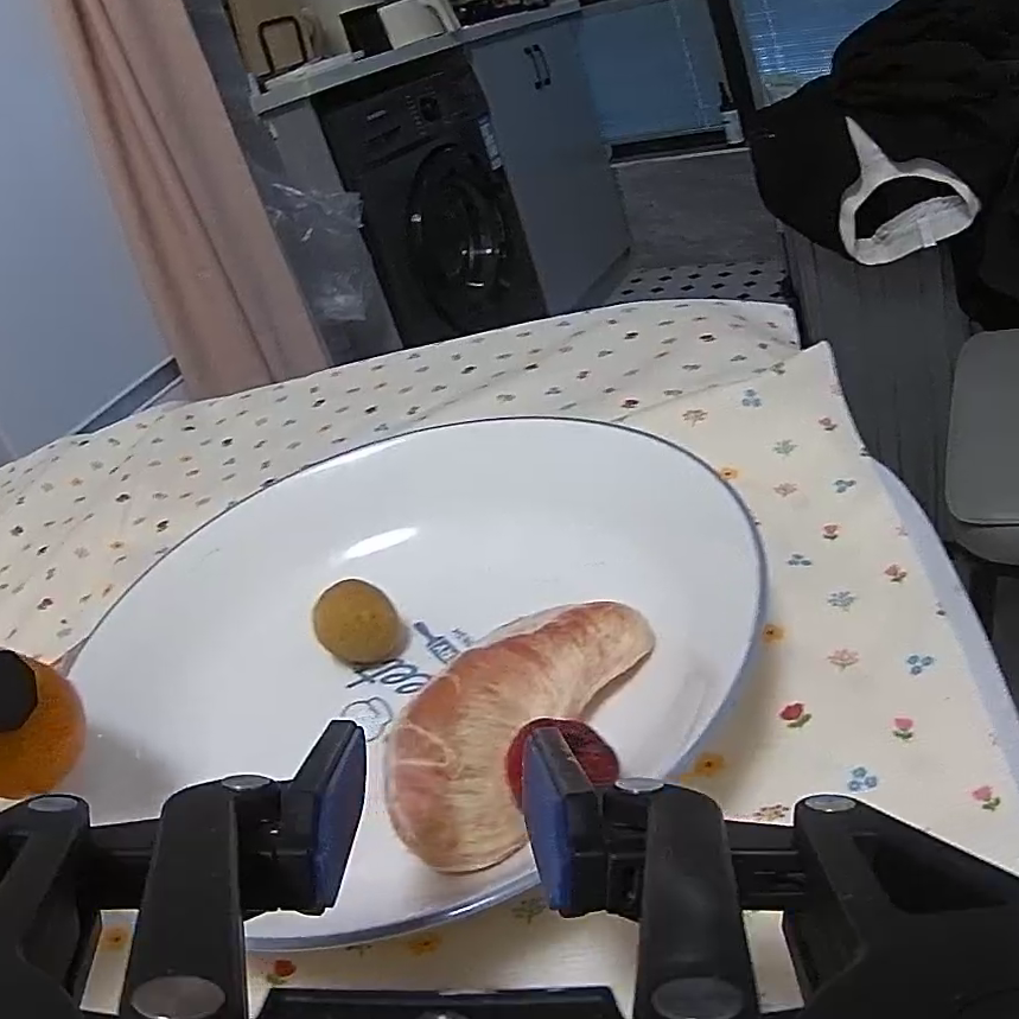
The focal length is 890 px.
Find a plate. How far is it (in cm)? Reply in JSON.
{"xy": [484, 523], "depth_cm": 30.0}
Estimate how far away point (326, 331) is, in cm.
158.7
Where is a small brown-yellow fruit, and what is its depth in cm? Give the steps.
Pixel: (358, 625)
Edge pixels: (324, 591), (390, 657)
Size in the image = √((390 - 324)² + (657 - 591)²) = 93 px
Real size ≈ 2.9 cm
Distance from the camera = focal length × real size / size in the image = 890 × 2.9 / 93 = 27.8 cm
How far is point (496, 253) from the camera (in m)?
2.02
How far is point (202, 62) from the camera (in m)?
1.19
